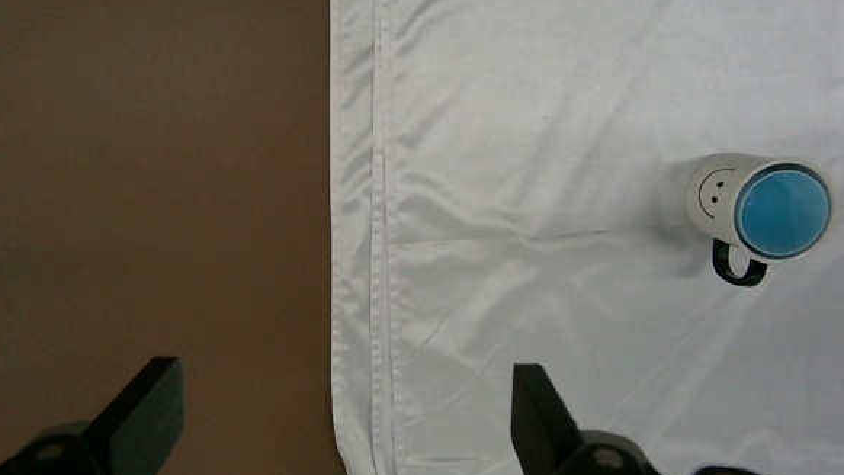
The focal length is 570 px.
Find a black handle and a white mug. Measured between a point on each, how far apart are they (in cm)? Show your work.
Black handle: at (754, 272), depth ~ 51.5 cm
White mug: at (764, 206), depth ~ 48.7 cm
Gap in the image plane ~ 6.3 cm
Depth gap = 51.5 - 48.7 = 2.8 cm
Straight-line distance = sqrt(gap in the image plane**2 + depth gap**2) = sqrt(6.3**2 + 2.8**2) = 6.9 cm
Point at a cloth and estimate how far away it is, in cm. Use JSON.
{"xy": [558, 31], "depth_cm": 54.9}
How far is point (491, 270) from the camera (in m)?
0.584
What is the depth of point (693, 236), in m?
0.579
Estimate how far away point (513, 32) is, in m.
0.550
